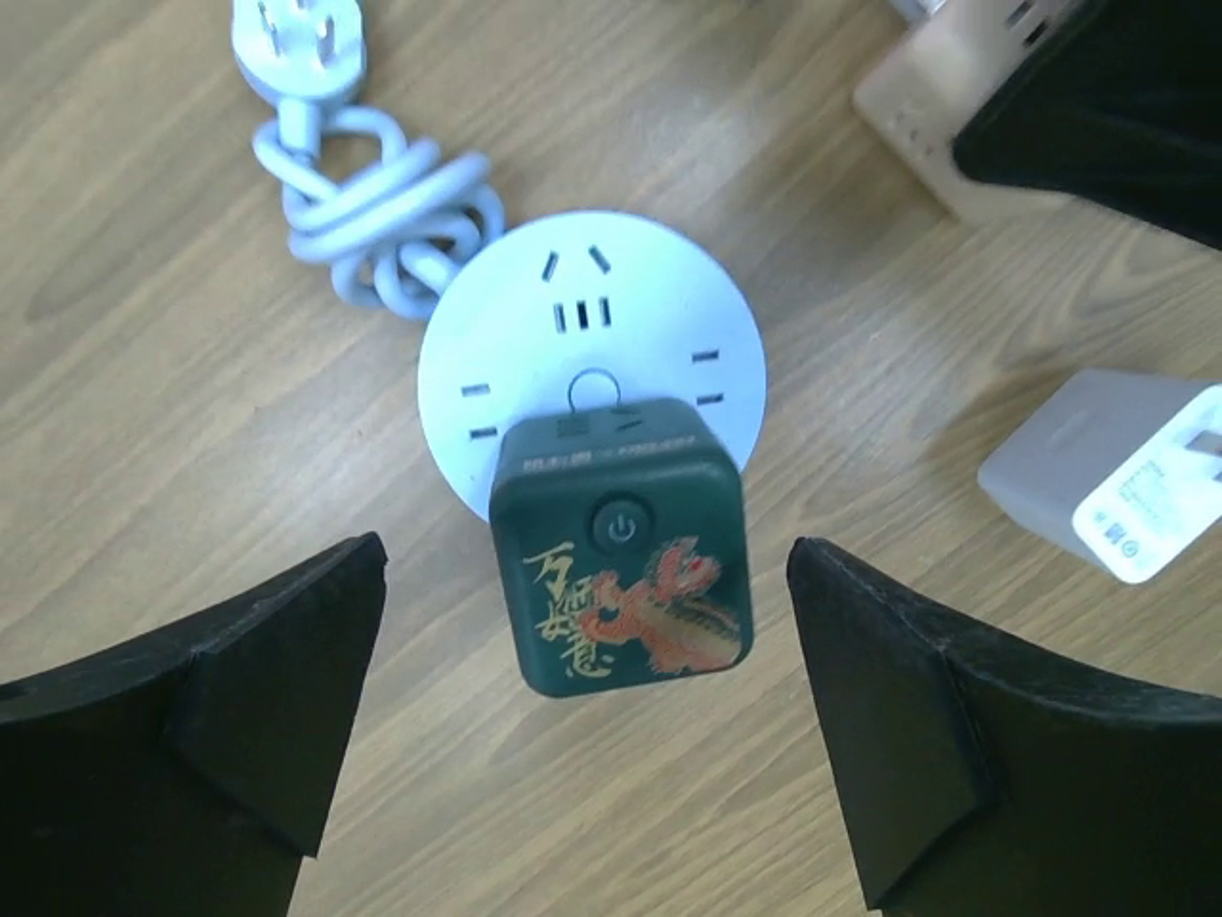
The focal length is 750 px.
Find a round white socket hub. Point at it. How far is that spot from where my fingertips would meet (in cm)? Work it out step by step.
Where the fingertips would meet: pixel (587, 550), depth ≈ 14.9 cm
Round white socket hub: pixel (587, 310), depth ≈ 20.8 cm
Ahead = object depth - fingertip depth = 20.8 - 14.9 = 5.9 cm
Right of the fingertips ≈ -0.2 cm
Down from the fingertips ≈ -6.0 cm
Distance = √(ahead² + right² + down²) = √(5.9² + (-0.2)² + (-6.0)²) = 8.4 cm
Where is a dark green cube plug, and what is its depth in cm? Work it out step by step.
Location: (617, 520)
Opposite edges: (501, 566), (742, 526)
Span in pixels = √((742 - 501)² + (566 - 526)²) = 244 px
Real span ≈ 5.4 cm
Depth = focal length · real span / span in pixels = 750 · 5.4 / 244 = 16.6 cm
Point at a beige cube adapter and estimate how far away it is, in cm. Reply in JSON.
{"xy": [957, 56], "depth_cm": 18.6}
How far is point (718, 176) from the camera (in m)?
0.233
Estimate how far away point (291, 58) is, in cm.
20.5
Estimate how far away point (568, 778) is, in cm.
27.6
